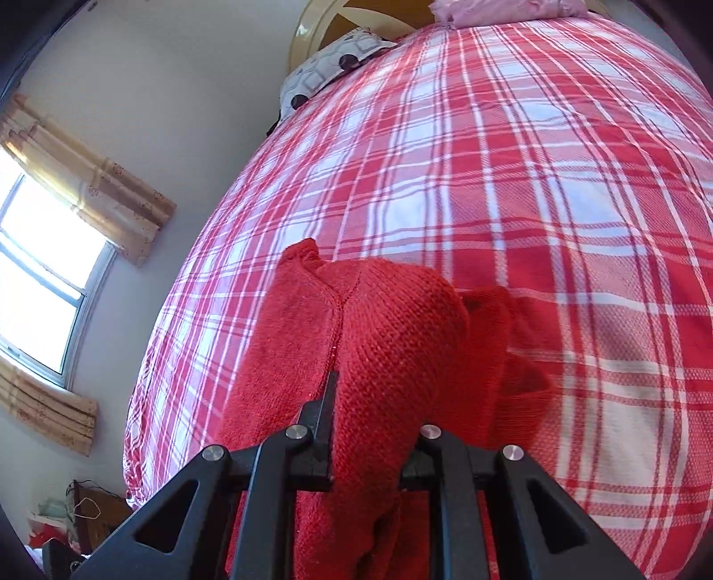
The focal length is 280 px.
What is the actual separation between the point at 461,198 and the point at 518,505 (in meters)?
0.220

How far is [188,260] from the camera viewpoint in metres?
0.703

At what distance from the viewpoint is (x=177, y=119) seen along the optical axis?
3.887ft

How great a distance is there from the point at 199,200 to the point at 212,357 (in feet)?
5.026

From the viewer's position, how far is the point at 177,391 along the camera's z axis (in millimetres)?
393

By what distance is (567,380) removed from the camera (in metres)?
0.112

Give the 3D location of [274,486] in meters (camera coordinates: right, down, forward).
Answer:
(-0.020, 0.042, 0.053)

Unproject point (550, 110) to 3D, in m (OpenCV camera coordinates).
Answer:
(0.209, -0.216, 0.186)

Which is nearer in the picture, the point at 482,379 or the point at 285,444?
the point at 285,444

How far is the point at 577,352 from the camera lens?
0.374ft

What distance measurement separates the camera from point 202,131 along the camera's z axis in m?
1.351

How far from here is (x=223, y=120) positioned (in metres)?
1.454

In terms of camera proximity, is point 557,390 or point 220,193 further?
point 220,193

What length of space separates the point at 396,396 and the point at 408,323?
22mm

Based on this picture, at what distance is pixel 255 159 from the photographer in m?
0.825

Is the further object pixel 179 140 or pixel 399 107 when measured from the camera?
pixel 179 140

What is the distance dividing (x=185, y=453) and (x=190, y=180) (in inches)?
65.99

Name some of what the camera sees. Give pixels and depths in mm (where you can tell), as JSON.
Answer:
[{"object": "red knit", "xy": [392, 339], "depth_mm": 82}, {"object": "curtained window", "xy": [40, 276]}]
